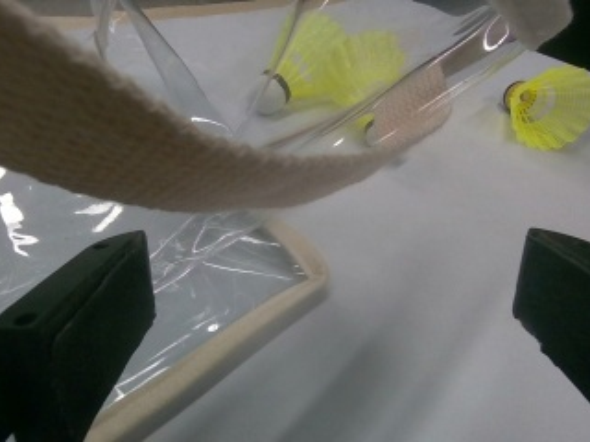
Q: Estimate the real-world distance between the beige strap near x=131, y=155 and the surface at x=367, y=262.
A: Roughly 6.5 in.
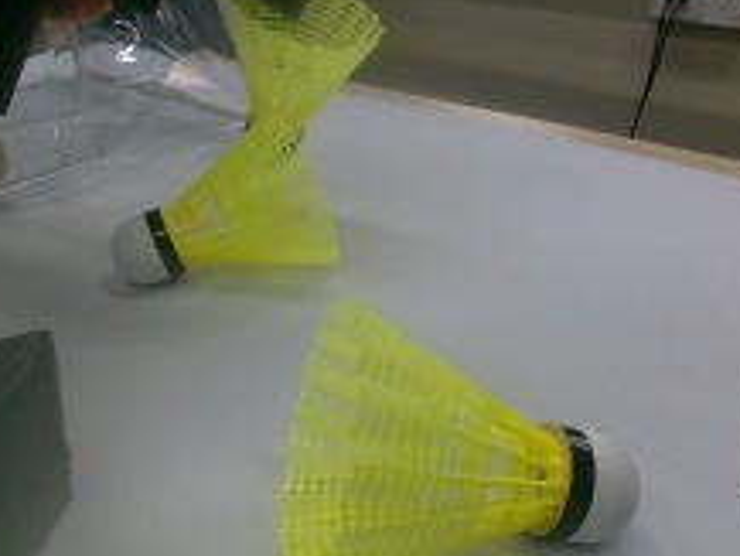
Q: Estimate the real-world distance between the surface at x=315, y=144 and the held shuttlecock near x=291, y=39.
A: Roughly 5.6 in.
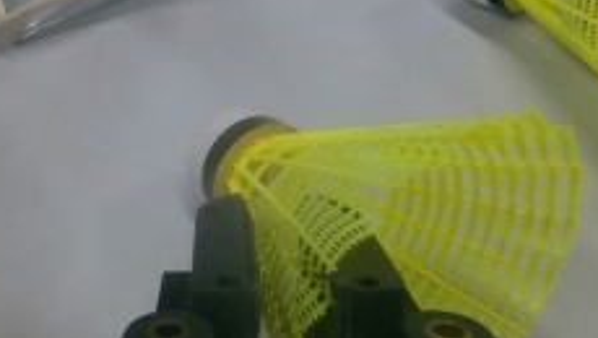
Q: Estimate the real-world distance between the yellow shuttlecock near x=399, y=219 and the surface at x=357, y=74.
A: Roughly 2.8 in.
